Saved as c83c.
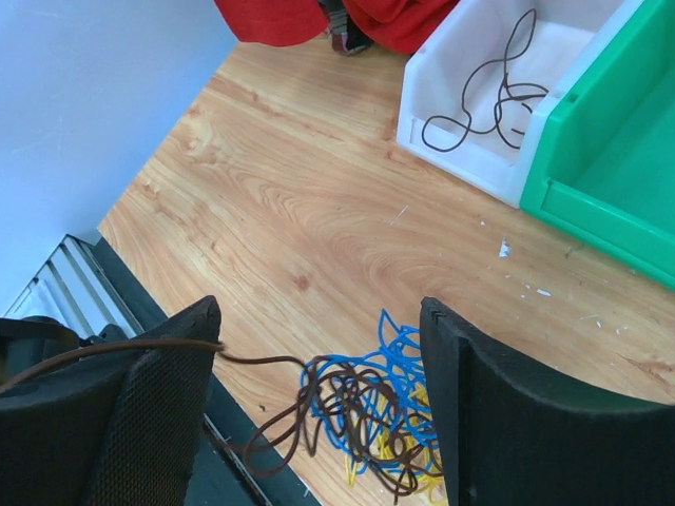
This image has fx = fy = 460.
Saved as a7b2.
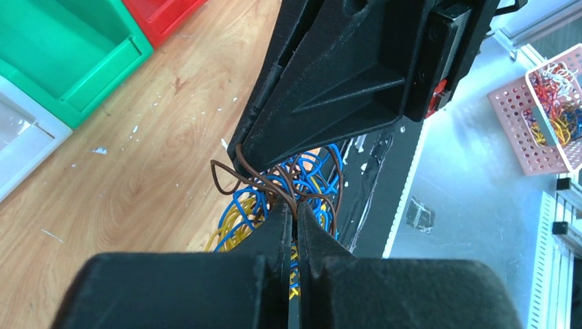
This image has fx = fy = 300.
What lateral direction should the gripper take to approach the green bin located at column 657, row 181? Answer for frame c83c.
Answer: right
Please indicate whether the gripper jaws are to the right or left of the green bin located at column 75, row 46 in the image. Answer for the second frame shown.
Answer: right
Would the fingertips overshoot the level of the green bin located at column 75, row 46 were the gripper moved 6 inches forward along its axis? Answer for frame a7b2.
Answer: no
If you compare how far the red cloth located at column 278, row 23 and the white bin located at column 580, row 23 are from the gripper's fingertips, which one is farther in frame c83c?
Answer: white bin
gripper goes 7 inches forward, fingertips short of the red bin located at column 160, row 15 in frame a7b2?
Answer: yes
